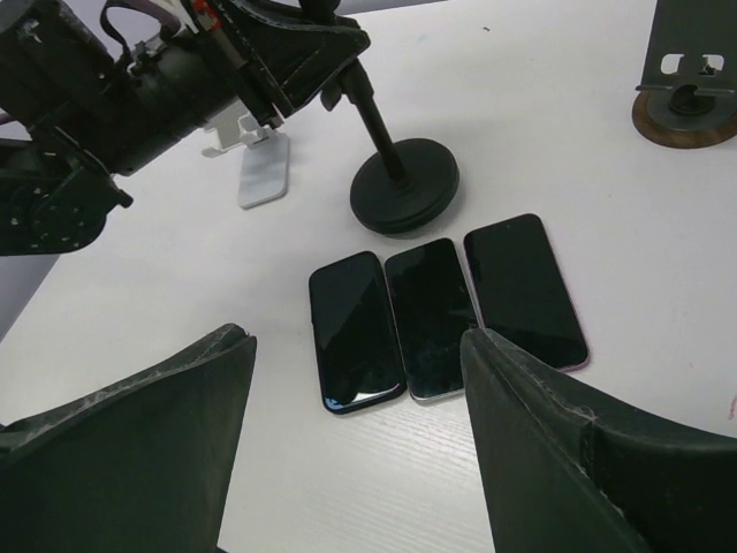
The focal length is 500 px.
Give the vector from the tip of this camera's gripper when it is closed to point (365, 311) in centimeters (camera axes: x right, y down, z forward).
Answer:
(0.1, 1.5, 30.8)

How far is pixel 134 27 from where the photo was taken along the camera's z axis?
2.582 ft

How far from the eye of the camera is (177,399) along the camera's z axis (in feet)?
0.297

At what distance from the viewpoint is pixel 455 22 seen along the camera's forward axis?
641 mm

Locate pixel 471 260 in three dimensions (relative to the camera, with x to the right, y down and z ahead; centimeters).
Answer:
(9.2, -1.4, 44.4)

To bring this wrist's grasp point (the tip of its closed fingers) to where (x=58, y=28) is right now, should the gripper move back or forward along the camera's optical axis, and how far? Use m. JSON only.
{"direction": "forward", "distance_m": 0.126}

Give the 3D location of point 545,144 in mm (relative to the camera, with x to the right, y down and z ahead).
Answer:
(174, -130, 490)

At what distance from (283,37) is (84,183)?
0.163m

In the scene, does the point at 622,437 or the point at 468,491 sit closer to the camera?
the point at 622,437

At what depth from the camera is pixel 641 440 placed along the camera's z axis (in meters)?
0.063

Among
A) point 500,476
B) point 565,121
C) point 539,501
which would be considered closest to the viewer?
point 539,501

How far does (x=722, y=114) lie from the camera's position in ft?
1.389

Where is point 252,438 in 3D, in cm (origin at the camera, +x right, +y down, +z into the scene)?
(-10.4, 14.5, 44.4)

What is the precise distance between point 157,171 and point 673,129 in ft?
2.131

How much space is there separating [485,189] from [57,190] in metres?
0.361

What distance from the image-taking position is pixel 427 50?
2.078ft

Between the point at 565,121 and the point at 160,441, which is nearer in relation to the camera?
the point at 160,441

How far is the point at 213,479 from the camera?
113mm

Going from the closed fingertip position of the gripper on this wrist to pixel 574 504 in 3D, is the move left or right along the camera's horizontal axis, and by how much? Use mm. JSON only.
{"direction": "right", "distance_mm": 35}

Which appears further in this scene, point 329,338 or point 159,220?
point 159,220

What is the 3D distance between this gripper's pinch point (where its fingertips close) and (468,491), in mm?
261

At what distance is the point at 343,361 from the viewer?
1.444 ft

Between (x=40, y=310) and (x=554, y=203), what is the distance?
0.658 meters

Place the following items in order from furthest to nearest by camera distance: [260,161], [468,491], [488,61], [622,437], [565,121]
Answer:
[260,161], [488,61], [565,121], [468,491], [622,437]

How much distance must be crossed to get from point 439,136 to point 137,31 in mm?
568

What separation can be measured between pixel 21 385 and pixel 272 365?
14.13 inches

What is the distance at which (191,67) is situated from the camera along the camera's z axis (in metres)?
0.320
